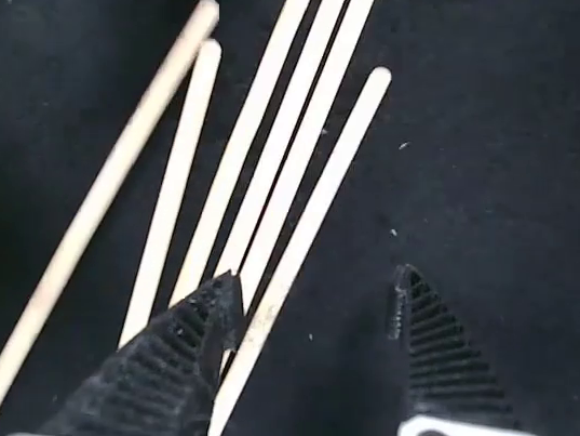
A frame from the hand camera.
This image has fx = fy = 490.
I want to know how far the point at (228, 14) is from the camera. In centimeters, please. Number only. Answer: 13.6
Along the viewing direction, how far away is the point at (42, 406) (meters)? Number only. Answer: 0.137
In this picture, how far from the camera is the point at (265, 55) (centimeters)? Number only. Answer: 13.3
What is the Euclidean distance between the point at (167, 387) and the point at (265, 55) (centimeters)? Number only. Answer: 8.8
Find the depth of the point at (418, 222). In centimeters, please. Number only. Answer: 14.1
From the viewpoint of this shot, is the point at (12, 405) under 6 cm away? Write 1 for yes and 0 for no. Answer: 0
